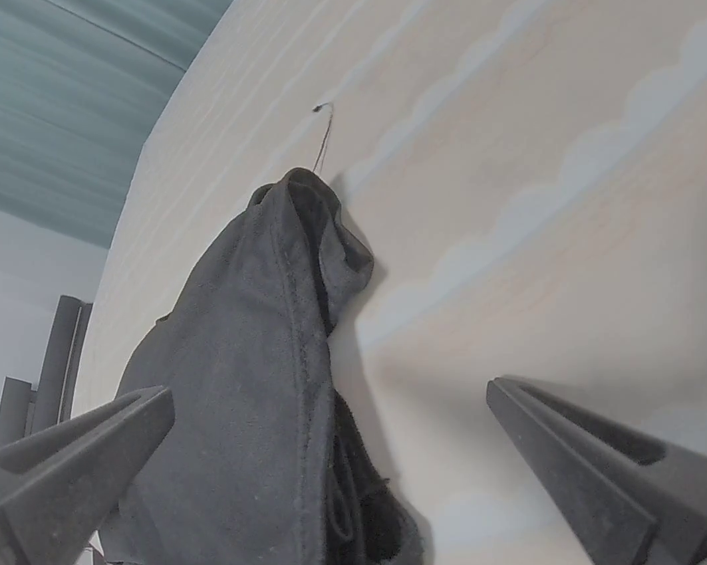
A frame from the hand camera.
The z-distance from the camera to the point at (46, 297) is one hundred ninety centimetres.
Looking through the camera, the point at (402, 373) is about twelve centimetres away.
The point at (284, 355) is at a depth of sixteen centimetres.
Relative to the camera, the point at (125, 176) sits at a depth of one hundred seventy-eight centimetres.
